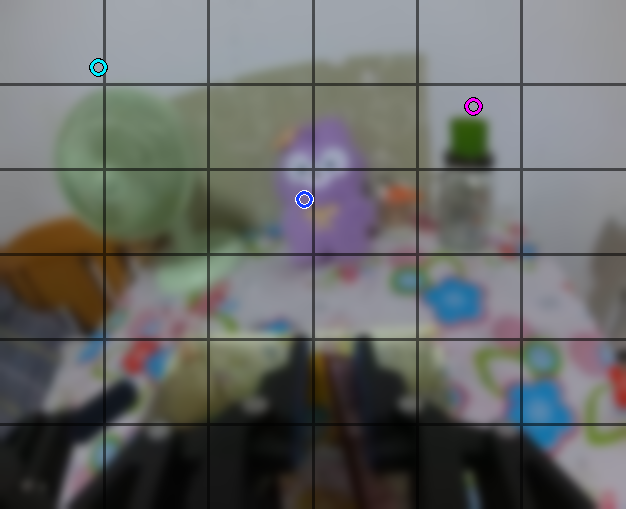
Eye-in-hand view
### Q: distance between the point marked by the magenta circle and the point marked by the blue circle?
322 mm

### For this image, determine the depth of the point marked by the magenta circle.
427 mm

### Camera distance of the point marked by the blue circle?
429 mm

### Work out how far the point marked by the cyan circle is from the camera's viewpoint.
429 mm

